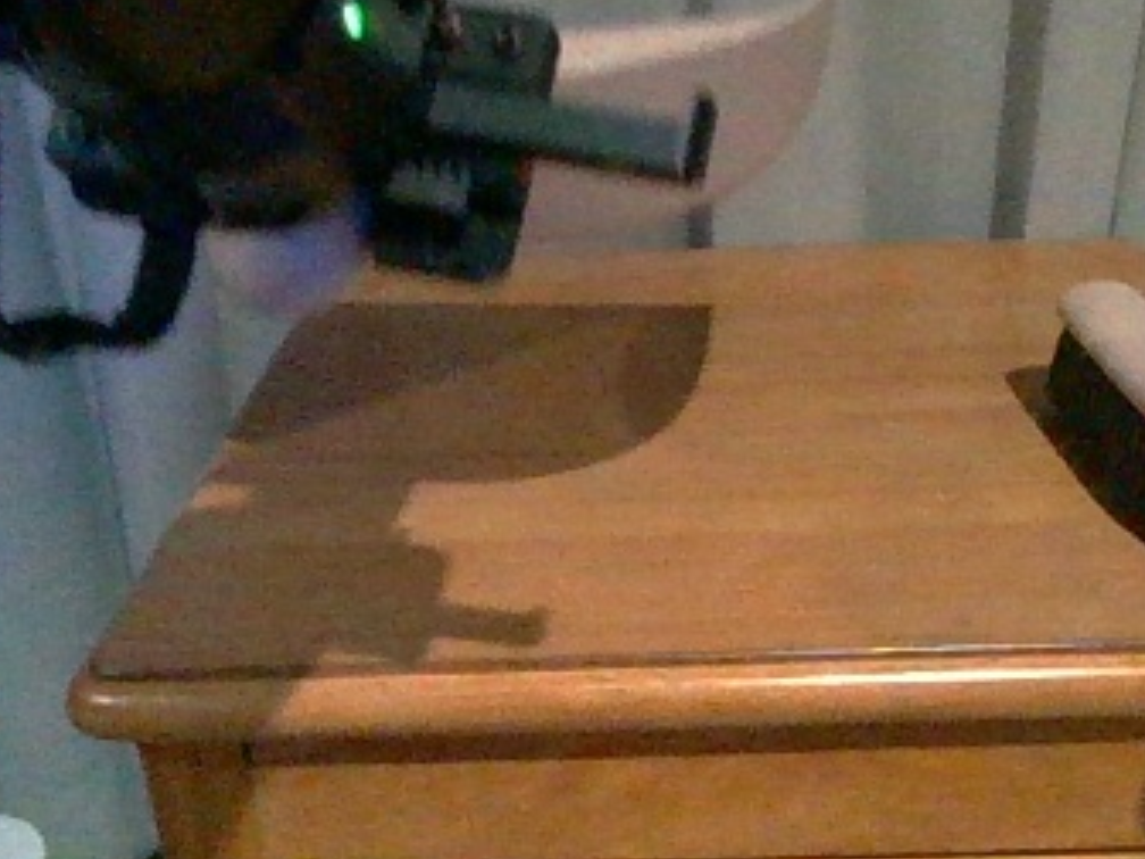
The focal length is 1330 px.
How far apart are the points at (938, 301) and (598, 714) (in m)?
0.363
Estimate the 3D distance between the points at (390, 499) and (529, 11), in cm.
33.1
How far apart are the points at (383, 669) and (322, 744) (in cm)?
6.0
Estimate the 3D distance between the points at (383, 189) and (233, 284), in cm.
3.8
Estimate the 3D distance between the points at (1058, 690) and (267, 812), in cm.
28.8
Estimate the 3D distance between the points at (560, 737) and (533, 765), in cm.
1.3
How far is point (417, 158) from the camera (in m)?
0.269
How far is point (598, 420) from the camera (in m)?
0.683
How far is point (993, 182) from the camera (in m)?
0.828
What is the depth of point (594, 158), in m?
0.282
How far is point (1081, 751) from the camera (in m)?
0.492
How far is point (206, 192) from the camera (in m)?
0.268
